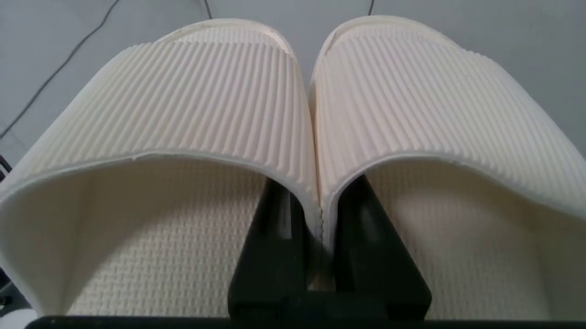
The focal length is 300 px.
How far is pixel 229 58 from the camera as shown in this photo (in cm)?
12.8

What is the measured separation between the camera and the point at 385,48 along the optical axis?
0.133 metres

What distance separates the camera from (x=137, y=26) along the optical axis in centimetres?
94.9
